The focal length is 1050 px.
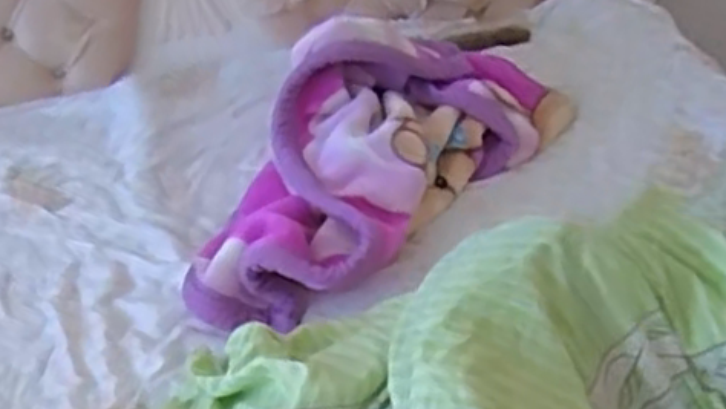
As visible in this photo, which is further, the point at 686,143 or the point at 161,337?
the point at 686,143

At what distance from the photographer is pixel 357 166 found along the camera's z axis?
148.9 cm

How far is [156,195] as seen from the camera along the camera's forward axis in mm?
1655

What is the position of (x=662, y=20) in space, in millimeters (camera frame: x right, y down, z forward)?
(554, -340, 1928)

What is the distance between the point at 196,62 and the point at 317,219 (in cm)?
66.3

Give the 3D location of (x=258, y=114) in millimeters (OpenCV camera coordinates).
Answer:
(-182, -157, 1819)

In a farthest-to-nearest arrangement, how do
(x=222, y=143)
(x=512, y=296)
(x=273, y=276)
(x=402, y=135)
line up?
1. (x=222, y=143)
2. (x=402, y=135)
3. (x=273, y=276)
4. (x=512, y=296)

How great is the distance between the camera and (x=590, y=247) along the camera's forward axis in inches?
39.10

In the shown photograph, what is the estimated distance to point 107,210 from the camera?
163.3cm

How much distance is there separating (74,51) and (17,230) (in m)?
0.437

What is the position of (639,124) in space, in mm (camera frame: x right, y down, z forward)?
(443, -128, 1674)

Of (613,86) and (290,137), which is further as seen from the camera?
(613,86)

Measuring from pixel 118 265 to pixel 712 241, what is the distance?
2.799 feet

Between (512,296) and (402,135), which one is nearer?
(512,296)

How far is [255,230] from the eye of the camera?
1365 millimetres

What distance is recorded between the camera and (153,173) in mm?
1703

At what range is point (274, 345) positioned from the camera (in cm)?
117.9

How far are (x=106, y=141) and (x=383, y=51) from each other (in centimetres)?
52.4

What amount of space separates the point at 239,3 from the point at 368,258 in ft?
2.712

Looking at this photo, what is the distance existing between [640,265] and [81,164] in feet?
3.436

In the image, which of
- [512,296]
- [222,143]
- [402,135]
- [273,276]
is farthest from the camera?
[222,143]

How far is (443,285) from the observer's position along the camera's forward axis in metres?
0.997

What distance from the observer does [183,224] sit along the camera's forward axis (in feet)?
5.191
